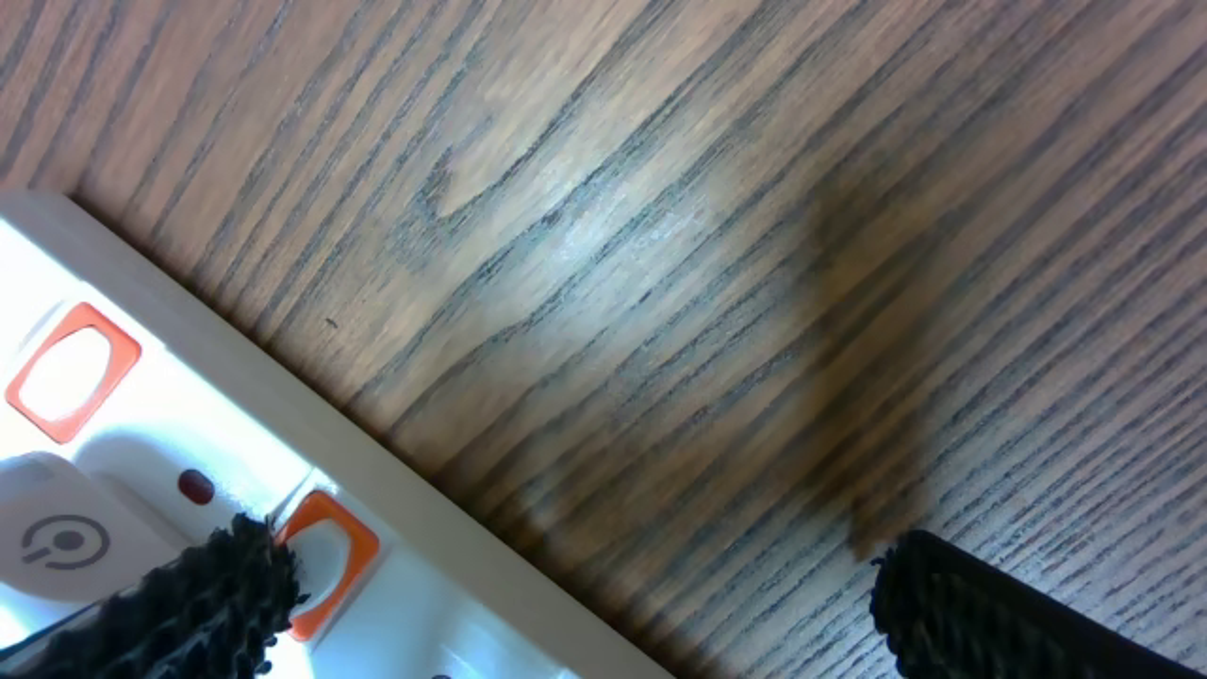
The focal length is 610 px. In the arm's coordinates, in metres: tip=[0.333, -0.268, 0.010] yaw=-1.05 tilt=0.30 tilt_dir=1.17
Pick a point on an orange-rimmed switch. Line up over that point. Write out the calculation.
Orange-rimmed switch: pixel (82, 361)
Where the gripper would land: (616, 502)
Gap right in the picture ≈ -0.092 m
Gap up in the picture ≈ 0.027 m
Picture right, in the arm's axes = (cos(yaw), sin(yaw)) = (cos(-1.05), sin(-1.05)) = (0.498, -0.867)
Picture up, in the arm's axes = (-sin(yaw), cos(yaw)) = (0.867, 0.498)
Move = gap right * picture right + gap up * picture up = -0.092 * (0.498, -0.867) + 0.027 * (0.867, 0.498) = (-0.022, 0.093) m
Target = tip + move = (0.333, -0.268) + (-0.022, 0.093) = (0.311, -0.175) m
Distance to move = sqrt((-0.022)^2 + 0.093^2) = 0.096 m
Lined up before the move (within 0.02 m)? 0.096 >= 0.02, so no
